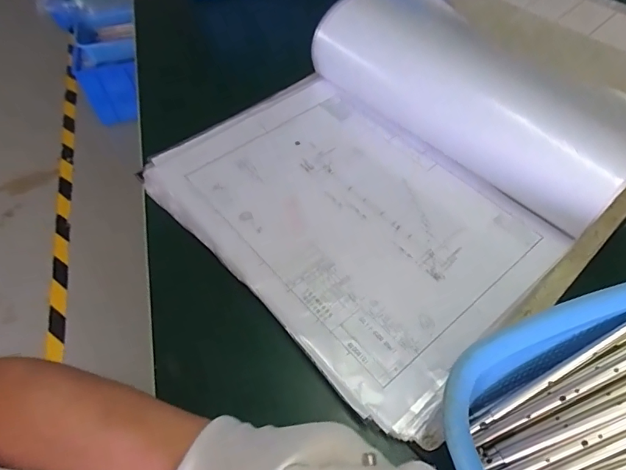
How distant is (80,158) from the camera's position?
133.7 centimetres

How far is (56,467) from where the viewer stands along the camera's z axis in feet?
0.88

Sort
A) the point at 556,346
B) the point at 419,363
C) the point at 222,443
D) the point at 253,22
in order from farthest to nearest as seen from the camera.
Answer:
the point at 253,22 > the point at 419,363 > the point at 556,346 > the point at 222,443

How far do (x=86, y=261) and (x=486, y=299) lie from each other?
4.245 feet

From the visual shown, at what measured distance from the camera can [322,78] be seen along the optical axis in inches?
18.30

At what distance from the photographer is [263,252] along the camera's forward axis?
1.146 ft

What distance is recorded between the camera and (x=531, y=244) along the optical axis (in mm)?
339

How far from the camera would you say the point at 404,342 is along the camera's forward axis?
302 mm

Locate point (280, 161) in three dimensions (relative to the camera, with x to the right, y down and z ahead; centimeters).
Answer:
(-2.8, -6.6, 40.4)

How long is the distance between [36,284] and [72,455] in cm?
109.0

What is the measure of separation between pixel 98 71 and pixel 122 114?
0.401 ft

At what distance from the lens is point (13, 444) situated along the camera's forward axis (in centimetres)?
26.5

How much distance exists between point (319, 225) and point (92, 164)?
1.17 metres

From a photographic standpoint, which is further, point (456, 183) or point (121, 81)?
point (121, 81)

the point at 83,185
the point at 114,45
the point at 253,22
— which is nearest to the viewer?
the point at 253,22

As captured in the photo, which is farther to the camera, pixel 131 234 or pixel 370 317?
pixel 131 234

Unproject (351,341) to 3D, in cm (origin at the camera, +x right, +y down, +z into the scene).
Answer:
(2.8, 7.3, 30.6)

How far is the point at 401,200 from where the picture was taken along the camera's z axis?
1.229 ft

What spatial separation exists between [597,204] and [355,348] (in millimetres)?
199

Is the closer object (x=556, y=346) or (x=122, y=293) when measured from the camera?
(x=556, y=346)

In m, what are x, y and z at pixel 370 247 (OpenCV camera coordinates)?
(0.047, 0.010, 0.351)

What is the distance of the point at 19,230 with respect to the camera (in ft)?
3.89
